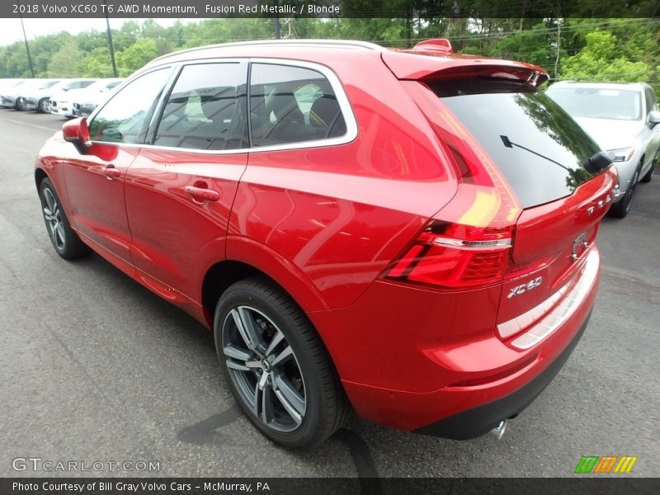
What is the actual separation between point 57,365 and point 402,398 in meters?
2.16

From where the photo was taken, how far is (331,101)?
184cm

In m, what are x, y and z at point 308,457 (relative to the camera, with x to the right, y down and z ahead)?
(-0.10, 0.96, 2.10)

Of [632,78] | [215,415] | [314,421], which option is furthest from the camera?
[632,78]

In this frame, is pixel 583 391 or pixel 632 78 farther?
pixel 632 78

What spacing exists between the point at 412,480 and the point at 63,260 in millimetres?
3776

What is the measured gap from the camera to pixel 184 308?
267 centimetres

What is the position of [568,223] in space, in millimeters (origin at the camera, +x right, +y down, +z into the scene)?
(896, -89, 1726)

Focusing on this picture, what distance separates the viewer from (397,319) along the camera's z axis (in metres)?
1.55

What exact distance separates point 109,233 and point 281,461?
2050 mm

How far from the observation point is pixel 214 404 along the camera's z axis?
7.97 feet

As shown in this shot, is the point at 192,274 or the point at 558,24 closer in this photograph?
the point at 192,274

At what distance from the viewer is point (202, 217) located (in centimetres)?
222

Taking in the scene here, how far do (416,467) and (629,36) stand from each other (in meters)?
22.1

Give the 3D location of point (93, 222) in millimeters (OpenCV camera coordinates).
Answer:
(-1758, -187, 3410)

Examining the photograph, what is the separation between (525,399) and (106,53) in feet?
281

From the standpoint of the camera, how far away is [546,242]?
1623 mm

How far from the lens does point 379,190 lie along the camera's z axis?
159cm

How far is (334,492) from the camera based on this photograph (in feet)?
6.32

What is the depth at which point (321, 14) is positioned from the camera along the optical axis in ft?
121

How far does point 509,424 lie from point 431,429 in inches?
33.8

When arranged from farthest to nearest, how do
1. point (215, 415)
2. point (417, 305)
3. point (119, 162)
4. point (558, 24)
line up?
point (558, 24), point (119, 162), point (215, 415), point (417, 305)

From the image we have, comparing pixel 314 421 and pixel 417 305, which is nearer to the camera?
pixel 417 305
